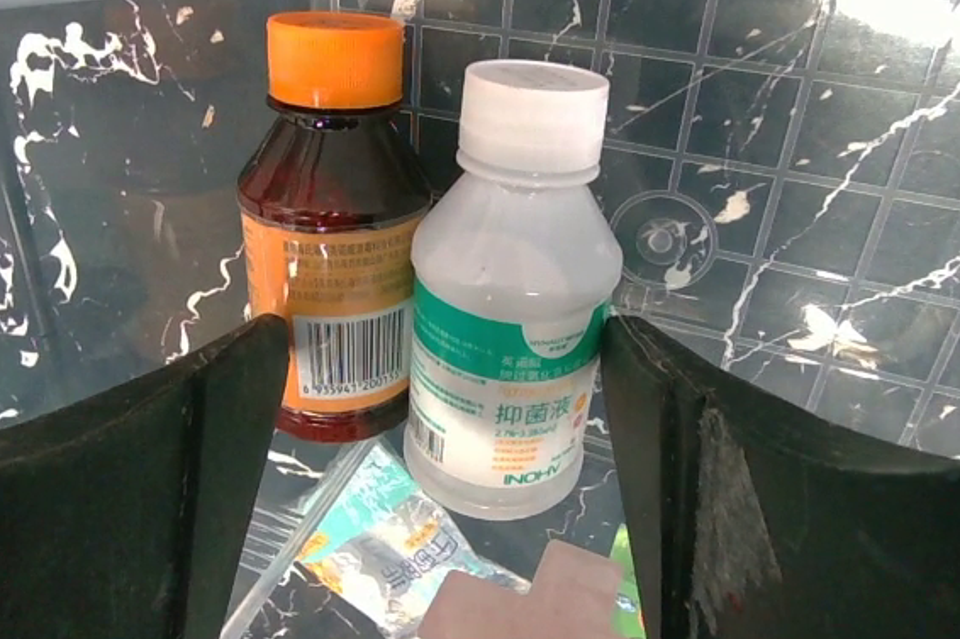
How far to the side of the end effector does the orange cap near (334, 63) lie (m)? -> Estimate: 0.020m to the left.
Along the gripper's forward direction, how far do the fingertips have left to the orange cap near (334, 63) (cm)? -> 3.0cm.
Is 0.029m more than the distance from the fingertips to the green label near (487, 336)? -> Yes
